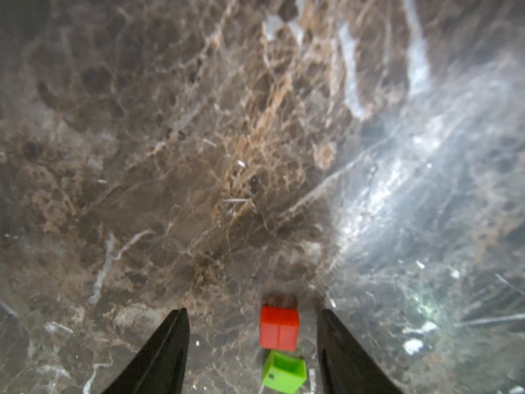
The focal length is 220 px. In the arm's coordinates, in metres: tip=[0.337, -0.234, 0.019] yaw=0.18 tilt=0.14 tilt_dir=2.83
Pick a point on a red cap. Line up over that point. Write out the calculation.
Red cap: at (279, 327)
Where the gripper would land: (252, 305)
Gap right in the picture ≈ 0.012 m
Gap up in the picture ≈ -0.001 m
Picture right, in the arm's axes = (cos(yaw), sin(yaw)) = (cos(0.18), sin(0.18)) = (0.984, 0.179)
Picture up, in the arm's axes = (-sin(yaw), cos(yaw)) = (-0.179, 0.984)
Move = gap right × picture right + gap up × picture up = 0.012 × (0.984, 0.179) + (-0.001) × (-0.179, 0.984) = (0.012, 0.001) m
Target = tip + move = (0.337, -0.234) + (0.012, 0.001) = (0.349, -0.233) m
Distance to move = √(0.012² + 0.001²) = 0.012 m
Already lined up (within 0.02 m)? 0.012 < 0.02, so yes
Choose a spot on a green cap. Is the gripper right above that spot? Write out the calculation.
Green cap: at (284, 371)
Where the gripper would land: (252, 305)
Gap right in the picture ≈ 0.016 m
Gap up in the picture ≈ -0.031 m
Picture right, in the arm's axes = (cos(yaw), sin(yaw)) = (cos(0.18), sin(0.18)) = (0.984, 0.179)
Picture up, in the arm's axes = (-sin(yaw), cos(yaw)) = (-0.179, 0.984)
Move = gap right × picture right + gap up × picture up = 0.016 × (0.984, 0.179) + (-0.031) × (-0.179, 0.984) = (0.021, -0.028) m
Target = tip + move = (0.337, -0.234) + (0.021, -0.028) = (0.358, -0.262) m
Distance to move = √(0.021² + (-0.028)²) = 0.035 m
Lined up (within 0.02 m)? 0.035 ≥ 0.02, so no
